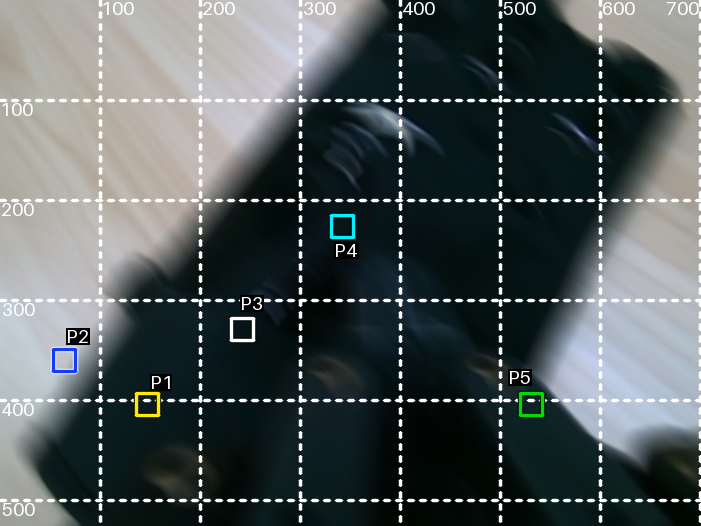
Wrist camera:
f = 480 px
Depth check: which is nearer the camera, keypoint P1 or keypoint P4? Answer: keypoint P1
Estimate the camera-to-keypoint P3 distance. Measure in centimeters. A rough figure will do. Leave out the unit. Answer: 10
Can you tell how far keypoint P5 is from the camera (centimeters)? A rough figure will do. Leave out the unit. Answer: 6
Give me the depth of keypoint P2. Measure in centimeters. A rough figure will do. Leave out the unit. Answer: 12
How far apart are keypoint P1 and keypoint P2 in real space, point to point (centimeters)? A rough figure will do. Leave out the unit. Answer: 4
